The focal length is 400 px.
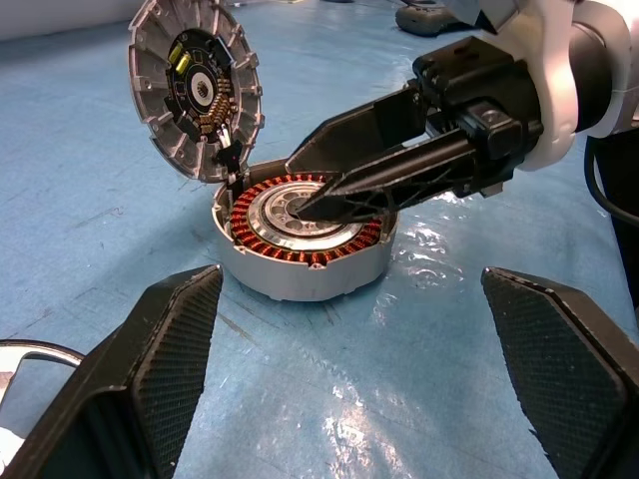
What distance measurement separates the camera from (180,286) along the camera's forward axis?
8.1 centimetres

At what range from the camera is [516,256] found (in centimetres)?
22.7

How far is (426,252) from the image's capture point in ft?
0.74

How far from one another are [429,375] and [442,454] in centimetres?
3.1

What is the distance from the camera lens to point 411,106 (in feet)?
0.63

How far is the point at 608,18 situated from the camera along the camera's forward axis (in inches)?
6.00

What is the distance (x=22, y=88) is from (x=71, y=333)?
1.136ft

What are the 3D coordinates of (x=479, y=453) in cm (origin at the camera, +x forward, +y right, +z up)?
(13.9, 5.7, -7.5)

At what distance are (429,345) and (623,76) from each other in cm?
13.6

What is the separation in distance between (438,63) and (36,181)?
0.26 metres

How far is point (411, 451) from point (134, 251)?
0.547ft

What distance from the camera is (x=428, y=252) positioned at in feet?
0.74

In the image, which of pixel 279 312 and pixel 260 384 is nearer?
pixel 260 384

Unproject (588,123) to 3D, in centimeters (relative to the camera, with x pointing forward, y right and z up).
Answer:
(16.9, 11.8, 5.3)

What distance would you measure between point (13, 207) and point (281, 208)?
17.1 cm

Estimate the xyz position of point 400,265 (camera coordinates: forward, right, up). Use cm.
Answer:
(21.4, 4.4, -1.2)

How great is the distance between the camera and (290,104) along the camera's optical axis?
1.327 feet

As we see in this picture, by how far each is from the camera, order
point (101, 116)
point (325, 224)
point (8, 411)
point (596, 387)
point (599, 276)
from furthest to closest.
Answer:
1. point (101, 116)
2. point (599, 276)
3. point (325, 224)
4. point (8, 411)
5. point (596, 387)

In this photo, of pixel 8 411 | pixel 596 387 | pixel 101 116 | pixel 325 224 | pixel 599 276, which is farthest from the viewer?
pixel 101 116

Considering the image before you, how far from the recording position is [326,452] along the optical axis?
0.14m

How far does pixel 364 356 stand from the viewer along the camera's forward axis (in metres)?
0.17

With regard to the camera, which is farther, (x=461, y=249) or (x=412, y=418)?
(x=461, y=249)
